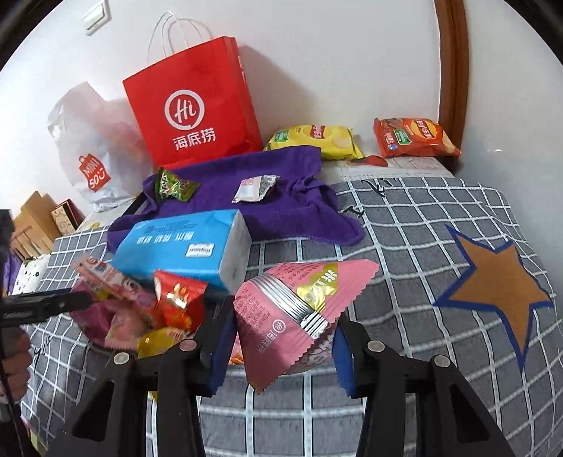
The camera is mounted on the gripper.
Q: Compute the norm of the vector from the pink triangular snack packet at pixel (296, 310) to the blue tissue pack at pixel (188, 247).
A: ~14.6 cm
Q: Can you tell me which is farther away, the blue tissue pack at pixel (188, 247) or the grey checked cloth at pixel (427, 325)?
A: the blue tissue pack
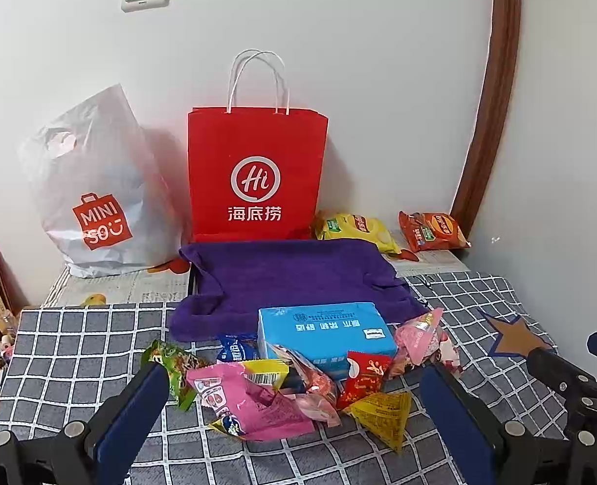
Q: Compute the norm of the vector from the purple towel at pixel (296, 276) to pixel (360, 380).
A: ~25.3 cm
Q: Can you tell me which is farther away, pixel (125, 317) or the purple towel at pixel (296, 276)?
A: the purple towel at pixel (296, 276)
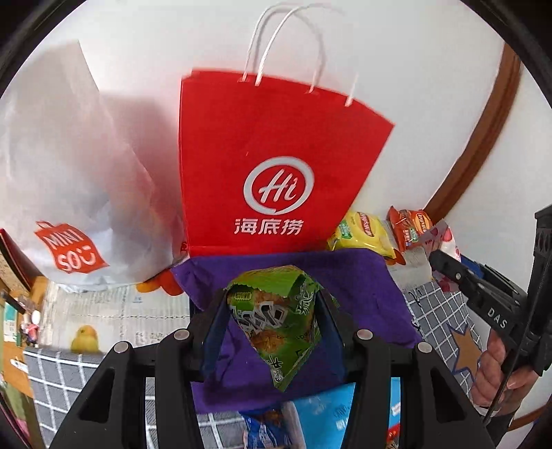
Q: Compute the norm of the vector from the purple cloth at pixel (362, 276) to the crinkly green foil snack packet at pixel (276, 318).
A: ~30.9 cm
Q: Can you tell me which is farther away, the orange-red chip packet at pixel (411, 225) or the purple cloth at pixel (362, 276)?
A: the orange-red chip packet
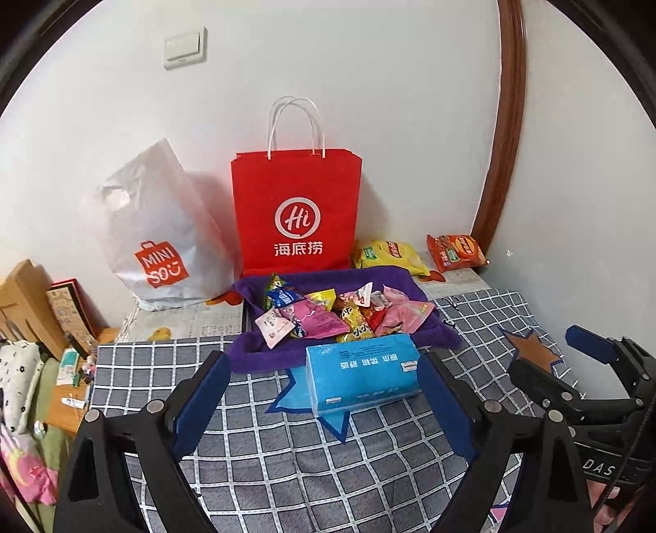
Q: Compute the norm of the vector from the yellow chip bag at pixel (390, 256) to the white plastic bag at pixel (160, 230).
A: ~48.9 cm
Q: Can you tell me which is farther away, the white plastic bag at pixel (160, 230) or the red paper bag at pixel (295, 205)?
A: the red paper bag
